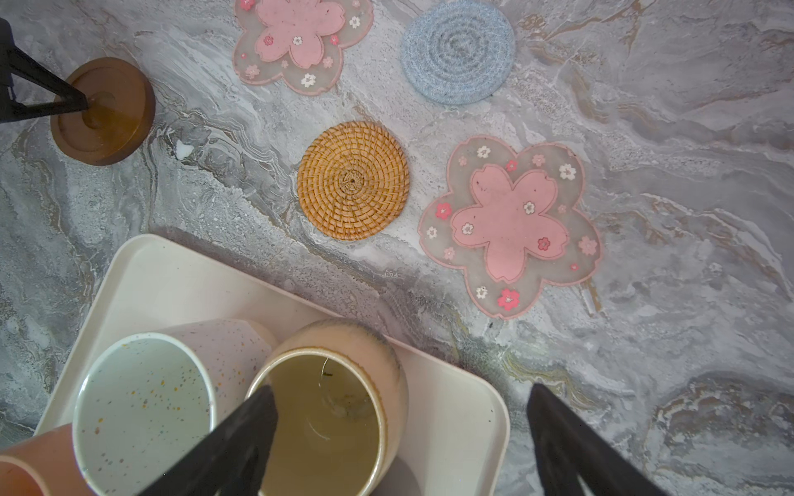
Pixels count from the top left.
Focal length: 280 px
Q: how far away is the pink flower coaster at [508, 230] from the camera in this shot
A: It's about 246 millimetres away.
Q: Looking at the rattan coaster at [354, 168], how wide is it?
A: 107 millimetres, roughly.
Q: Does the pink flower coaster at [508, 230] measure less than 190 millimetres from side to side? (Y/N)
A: Y
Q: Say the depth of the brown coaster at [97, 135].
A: About 286 millimetres.
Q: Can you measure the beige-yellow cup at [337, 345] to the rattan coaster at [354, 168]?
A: Close to 159 millimetres.
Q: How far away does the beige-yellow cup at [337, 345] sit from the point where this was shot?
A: The camera is 161 millimetres from the beige-yellow cup at [337, 345].
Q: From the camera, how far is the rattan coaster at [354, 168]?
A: Roughly 264 millimetres.
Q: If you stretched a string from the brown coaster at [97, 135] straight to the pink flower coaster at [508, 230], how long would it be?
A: Approximately 419 millimetres.
